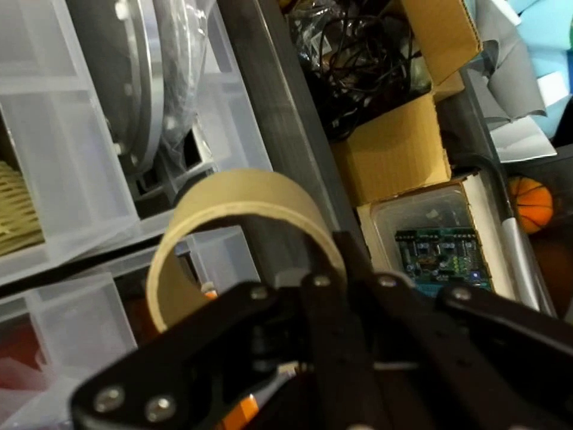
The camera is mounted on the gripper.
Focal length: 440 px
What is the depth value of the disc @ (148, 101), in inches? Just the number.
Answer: 10.5
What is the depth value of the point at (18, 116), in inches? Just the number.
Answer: 7.8
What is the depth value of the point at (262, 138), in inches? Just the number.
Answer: 12.7
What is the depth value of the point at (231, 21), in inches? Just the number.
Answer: 13.0
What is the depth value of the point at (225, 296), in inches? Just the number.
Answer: 4.6
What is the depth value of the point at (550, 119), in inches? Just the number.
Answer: 30.7
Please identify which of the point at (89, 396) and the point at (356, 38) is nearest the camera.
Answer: point at (89, 396)
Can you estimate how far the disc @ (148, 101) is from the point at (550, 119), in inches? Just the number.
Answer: 29.2
